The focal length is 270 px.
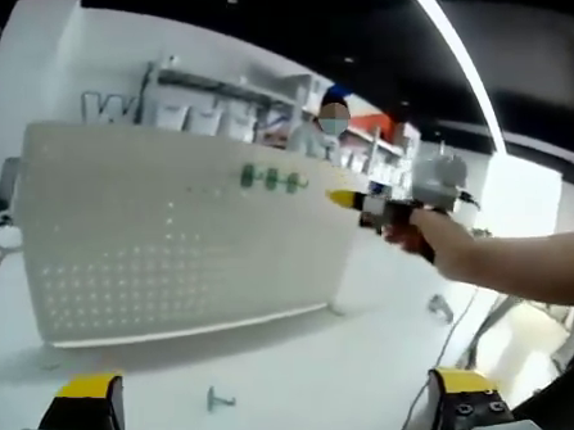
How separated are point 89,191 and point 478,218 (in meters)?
5.898

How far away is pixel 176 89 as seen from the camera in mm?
2460

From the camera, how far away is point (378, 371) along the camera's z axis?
1.534ft

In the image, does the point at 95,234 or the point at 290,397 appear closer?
the point at 95,234

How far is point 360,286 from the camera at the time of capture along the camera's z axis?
919mm

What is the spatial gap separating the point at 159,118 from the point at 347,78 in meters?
2.815

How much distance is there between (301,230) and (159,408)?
1.434 ft

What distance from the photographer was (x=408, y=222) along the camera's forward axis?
1.089ft

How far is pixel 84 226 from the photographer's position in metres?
0.318

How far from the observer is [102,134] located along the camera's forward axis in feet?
1.001

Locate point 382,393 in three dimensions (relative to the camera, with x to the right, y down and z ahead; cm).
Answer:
(18.2, 32.1, 40.3)

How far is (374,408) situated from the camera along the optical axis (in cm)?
36.2

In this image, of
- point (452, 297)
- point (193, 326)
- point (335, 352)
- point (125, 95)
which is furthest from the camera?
point (125, 95)

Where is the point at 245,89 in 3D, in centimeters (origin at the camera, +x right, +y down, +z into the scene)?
(-39.4, -128.1, 253.6)

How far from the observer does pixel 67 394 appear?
0.188 ft

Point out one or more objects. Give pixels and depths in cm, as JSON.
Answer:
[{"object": "upright mounting plate", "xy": [166, 236], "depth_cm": 40.6}, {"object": "small hook assembly", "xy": [211, 398], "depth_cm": 32.4}, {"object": "white desk", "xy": [294, 416], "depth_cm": 32.9}]

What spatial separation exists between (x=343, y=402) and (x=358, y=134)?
3.910 m

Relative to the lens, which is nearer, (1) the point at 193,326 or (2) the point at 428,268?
(1) the point at 193,326
